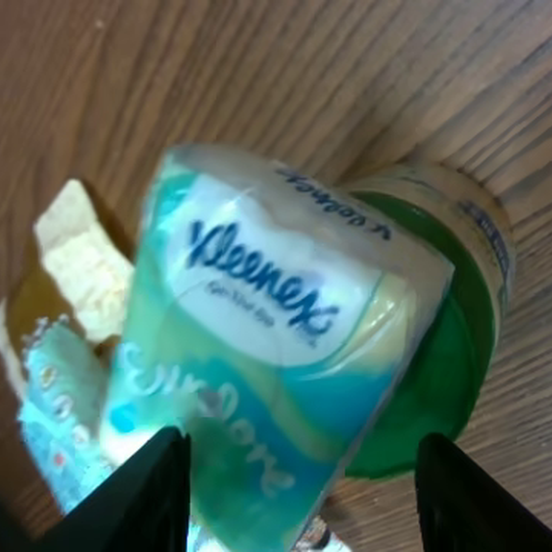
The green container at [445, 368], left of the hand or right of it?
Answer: Right
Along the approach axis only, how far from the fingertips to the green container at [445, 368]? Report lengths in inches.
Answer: Roughly 0.5 in
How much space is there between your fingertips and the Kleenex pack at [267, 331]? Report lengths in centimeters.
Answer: Roughly 3.0 cm
